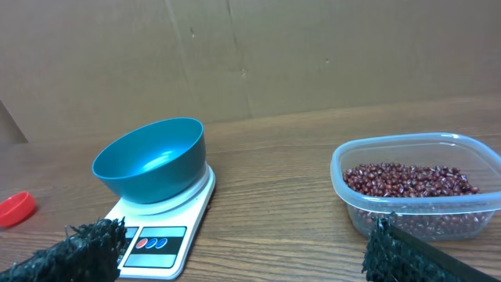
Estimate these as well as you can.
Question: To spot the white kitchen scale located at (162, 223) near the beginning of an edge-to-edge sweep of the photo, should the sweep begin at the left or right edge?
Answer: Left

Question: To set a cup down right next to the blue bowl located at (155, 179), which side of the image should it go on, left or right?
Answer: Left

